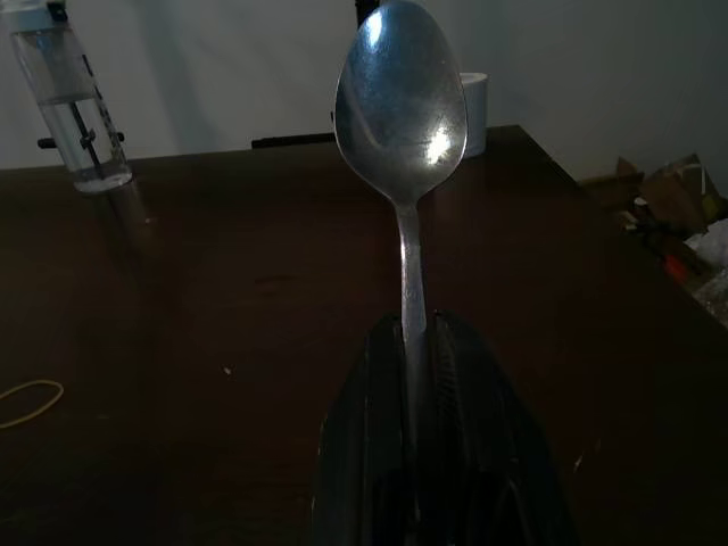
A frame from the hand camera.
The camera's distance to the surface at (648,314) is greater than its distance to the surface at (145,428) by 43 mm.
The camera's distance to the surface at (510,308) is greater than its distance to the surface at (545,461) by 230 mm.
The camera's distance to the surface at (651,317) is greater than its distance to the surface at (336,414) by 203 mm.
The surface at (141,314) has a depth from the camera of 336 mm.
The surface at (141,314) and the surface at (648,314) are 340 mm apart.
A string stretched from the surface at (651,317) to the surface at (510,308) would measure 82 mm.
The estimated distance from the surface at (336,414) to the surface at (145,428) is 203 mm.
